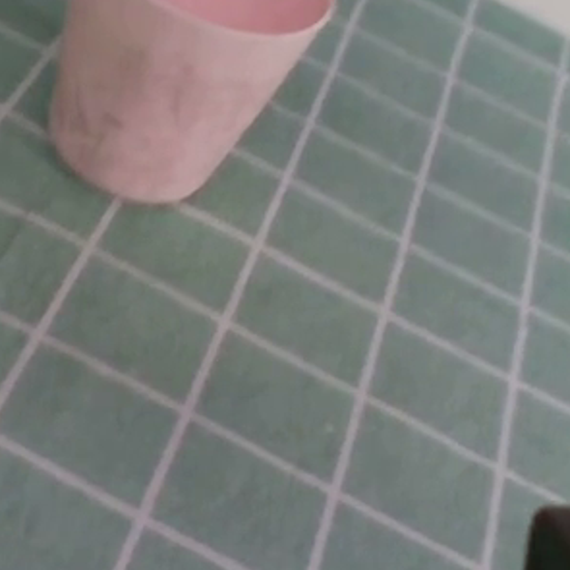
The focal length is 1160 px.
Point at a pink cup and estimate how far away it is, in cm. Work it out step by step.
Position in the image: (188, 33)
Opposite edges: (64, 21), (298, 60)
Size in pixels = sqrt((298 - 64)**2 + (60 - 21)**2) = 237 px
Real size ~ 7.1 cm
Distance from the camera = focal length * real size / size in pixels = 1160 * 7.1 / 237 = 34.8 cm
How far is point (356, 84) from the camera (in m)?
0.49
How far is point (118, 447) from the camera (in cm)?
32.6
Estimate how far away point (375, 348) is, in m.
0.39
